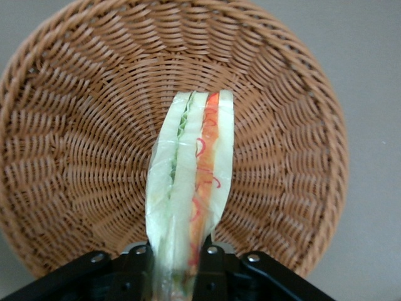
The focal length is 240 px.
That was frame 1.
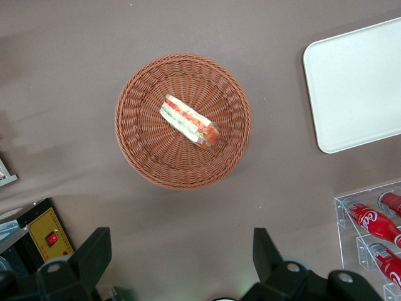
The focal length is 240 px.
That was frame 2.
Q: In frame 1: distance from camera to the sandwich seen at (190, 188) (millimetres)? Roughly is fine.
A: 142 mm
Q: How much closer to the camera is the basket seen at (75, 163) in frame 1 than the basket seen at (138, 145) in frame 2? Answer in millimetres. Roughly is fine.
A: 324 mm
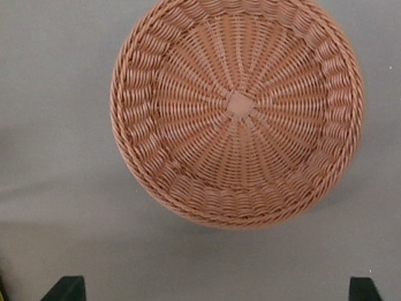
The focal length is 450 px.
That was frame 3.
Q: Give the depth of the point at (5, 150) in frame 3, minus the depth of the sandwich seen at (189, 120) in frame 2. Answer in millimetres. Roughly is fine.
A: 142 mm
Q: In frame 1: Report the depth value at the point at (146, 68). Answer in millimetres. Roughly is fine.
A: 223 mm
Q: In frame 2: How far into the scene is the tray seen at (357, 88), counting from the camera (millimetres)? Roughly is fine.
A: 574 mm
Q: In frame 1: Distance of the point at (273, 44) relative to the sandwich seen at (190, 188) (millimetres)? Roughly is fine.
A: 122 mm
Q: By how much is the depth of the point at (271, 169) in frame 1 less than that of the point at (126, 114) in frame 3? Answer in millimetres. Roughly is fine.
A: 305 mm
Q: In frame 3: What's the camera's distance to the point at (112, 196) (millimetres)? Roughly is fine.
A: 611 mm
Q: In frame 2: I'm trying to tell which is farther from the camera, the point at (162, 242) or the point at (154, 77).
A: the point at (162, 242)
